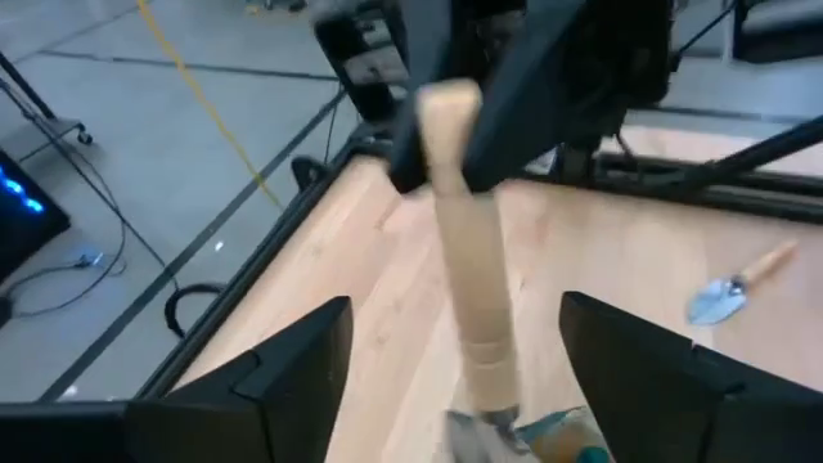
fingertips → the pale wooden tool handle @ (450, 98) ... 5 cm
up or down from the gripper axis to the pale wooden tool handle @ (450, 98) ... up
